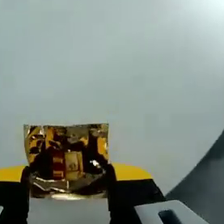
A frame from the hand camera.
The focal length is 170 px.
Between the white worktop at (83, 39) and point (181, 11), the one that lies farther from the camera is point (181, 11).
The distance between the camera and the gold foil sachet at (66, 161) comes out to 4.6 inches.
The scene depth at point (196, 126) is 8.4 inches.
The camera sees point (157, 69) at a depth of 8.3 inches.
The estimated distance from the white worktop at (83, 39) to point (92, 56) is 1.0 inches.
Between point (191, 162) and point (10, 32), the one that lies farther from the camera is point (191, 162).
